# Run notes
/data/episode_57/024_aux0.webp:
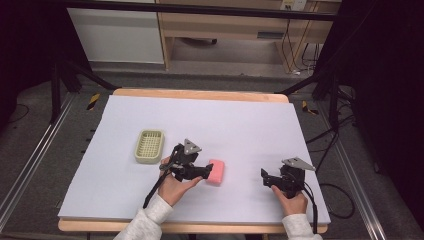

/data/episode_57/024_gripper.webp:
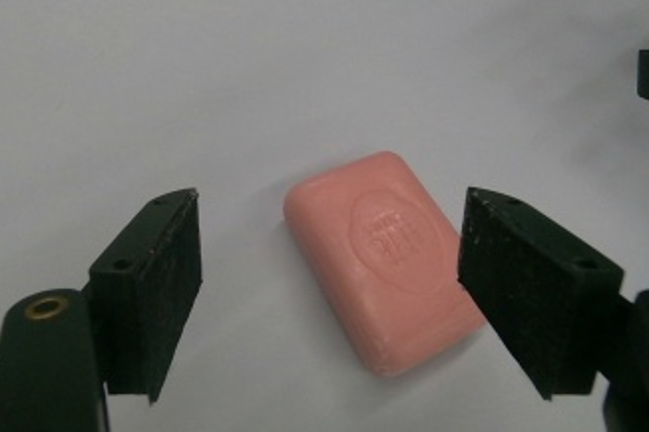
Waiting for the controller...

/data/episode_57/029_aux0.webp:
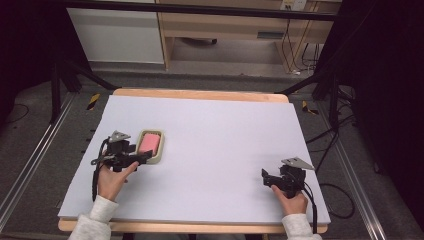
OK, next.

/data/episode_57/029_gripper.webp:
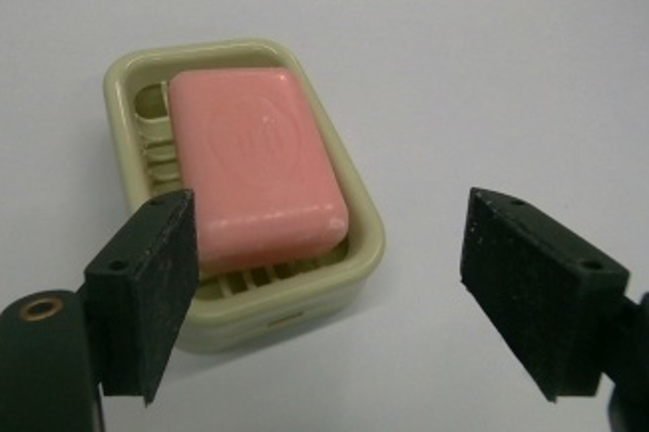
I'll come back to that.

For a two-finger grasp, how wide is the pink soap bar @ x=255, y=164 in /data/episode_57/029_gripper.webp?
Around 5.1 cm.

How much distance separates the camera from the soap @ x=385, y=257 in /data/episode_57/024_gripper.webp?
Around 15.3 cm.

